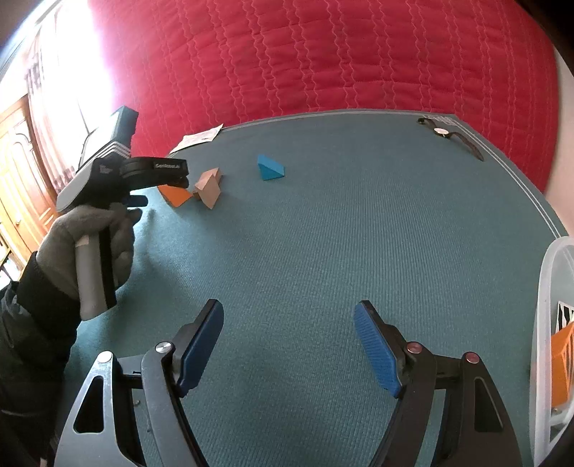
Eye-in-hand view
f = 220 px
pixel x=219, y=178 vs pixel x=273, y=309 farther: pixel x=219, y=178
estimated depth of pixel x=234, y=378 (cm): 11.3
distance camera to pixel x=284, y=411 (cm): 9.4
camera-to-pixel x=467, y=253 distance (cm): 13.4
pixel x=385, y=123 depth from viewpoint (cm): 35.6
camera-to-pixel x=313, y=166 distance (cm): 27.4
